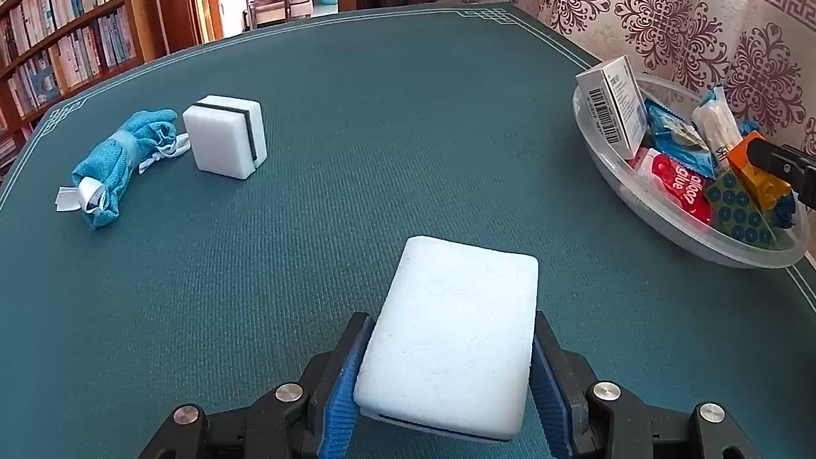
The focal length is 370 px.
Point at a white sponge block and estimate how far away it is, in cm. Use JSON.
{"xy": [446, 364], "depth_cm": 9.4}
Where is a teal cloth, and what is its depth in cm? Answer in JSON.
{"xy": [433, 121], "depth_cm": 27.0}
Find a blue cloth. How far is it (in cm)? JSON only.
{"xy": [147, 132], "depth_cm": 19.2}
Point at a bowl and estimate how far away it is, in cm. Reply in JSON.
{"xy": [706, 242], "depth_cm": 16.7}
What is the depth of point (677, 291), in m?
0.18
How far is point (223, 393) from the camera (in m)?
0.13
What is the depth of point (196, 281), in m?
0.16
